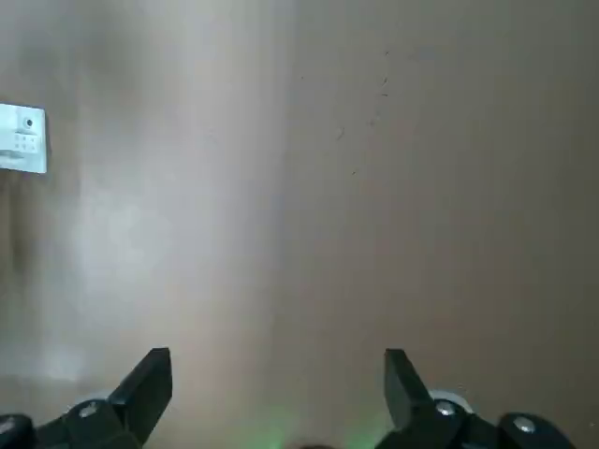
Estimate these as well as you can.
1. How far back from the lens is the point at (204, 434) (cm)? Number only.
66.6
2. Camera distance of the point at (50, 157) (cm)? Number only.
56.6
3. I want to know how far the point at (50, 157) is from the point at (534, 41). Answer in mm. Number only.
736
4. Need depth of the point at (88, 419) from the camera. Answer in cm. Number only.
9.2
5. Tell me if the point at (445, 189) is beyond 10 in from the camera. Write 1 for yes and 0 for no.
1
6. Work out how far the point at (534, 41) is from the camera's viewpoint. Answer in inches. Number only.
19.5
